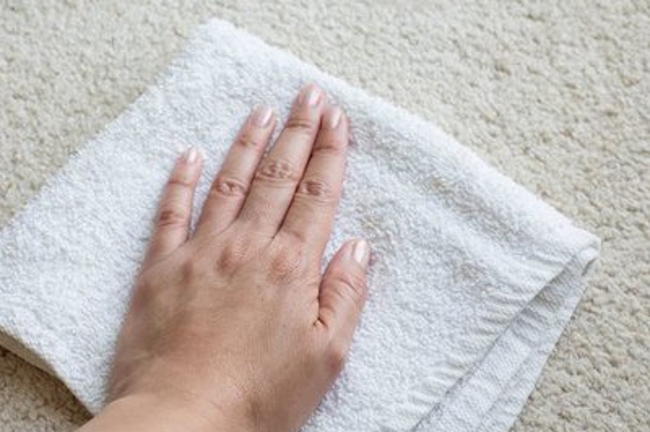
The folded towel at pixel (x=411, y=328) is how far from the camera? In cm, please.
69.6 cm
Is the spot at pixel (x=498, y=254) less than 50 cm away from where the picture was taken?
no
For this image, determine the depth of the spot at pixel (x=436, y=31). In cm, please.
78.6 cm
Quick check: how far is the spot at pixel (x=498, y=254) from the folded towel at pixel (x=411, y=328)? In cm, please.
5.9 cm
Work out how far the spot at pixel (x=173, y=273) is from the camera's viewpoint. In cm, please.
69.9 cm
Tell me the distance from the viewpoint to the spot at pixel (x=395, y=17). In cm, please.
79.0 cm
